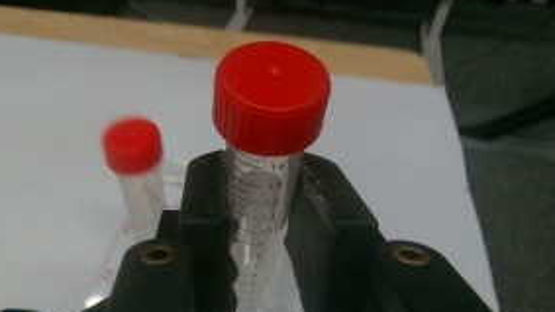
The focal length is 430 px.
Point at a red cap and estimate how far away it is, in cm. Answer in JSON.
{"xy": [271, 77], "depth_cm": 6.2}
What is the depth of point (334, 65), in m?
0.444
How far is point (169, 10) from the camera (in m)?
1.864
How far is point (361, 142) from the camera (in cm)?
33.2
